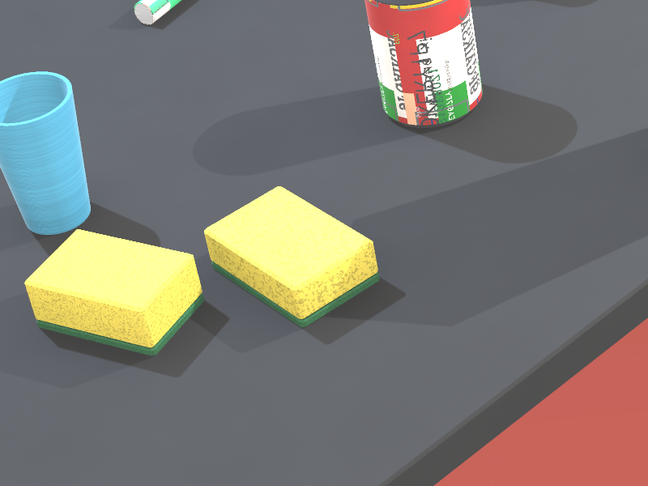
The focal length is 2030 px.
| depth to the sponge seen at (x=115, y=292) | 1.30m |
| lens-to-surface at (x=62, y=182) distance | 1.42m |
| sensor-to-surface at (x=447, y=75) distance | 1.44m |
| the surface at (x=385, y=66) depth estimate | 1.45m |
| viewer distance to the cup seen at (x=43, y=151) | 1.39m |
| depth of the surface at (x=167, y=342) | 1.32m |
